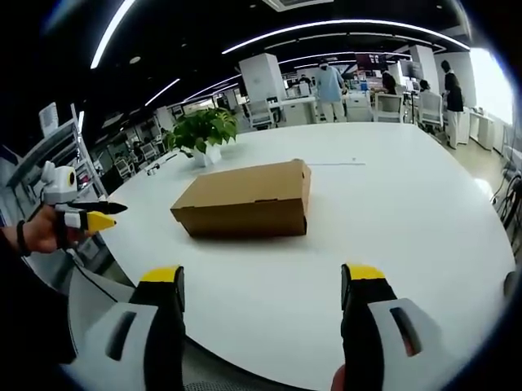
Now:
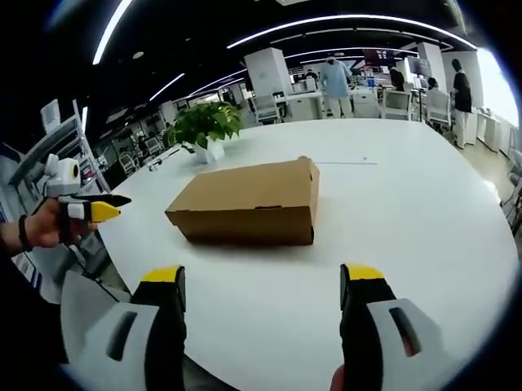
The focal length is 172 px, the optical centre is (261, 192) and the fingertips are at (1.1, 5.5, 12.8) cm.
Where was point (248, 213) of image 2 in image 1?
[247, 206]
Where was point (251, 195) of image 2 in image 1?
[250, 191]
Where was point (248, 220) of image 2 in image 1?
[247, 214]
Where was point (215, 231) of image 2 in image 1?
[217, 226]
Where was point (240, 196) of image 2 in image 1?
[240, 193]
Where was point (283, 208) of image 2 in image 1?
[279, 200]
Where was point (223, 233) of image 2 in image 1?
[225, 227]
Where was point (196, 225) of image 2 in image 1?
[198, 220]
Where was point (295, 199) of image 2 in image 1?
[290, 193]
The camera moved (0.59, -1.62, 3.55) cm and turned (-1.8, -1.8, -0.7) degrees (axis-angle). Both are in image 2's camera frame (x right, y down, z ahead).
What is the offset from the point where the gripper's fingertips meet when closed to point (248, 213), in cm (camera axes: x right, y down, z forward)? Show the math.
In image 1: (247, 206)
Lens distortion: too large to triangulate
Depth ≈ 26.4 cm
Right of the camera = (x - centre x) × depth / focal length = (248 - 261) × 26.4 / 172 = -2.0 cm
Down from the camera = (y - centre y) × depth / focal length = (213 - 192) × 26.4 / 172 = 3.2 cm
Offset = (right, down, depth) - fingertips = (-2.0, 3.2, 26.4) - (1.1, 5.5, 12.8) = (-3.1, -2.3, 13.6) cm
Between the fingers? no
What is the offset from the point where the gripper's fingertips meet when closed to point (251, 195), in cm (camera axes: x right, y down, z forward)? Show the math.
In image 1: (250, 191)
Lens distortion: too large to triangulate
Depth ≈ 29.0 cm
Right of the camera = (x - centre x) × depth / focal length = (251 - 261) × 29.0 / 172 = -1.7 cm
Down from the camera = (y - centre y) × depth / focal length = (195 - 192) × 29.0 / 172 = 0.5 cm
Offset = (right, down, depth) - fingertips = (-1.7, 0.5, 29.0) - (1.1, 5.5, 12.8) = (-2.8, -5.0, 16.2) cm
Between the fingers? no
